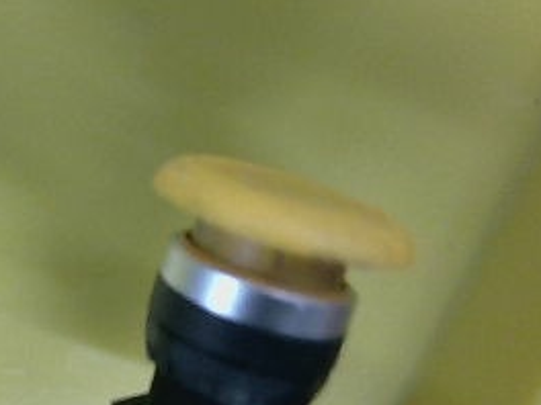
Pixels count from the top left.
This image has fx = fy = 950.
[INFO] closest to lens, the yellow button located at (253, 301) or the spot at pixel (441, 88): yellow button located at (253, 301)
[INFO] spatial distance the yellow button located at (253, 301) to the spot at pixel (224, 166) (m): 0.03
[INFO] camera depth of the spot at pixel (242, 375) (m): 0.15
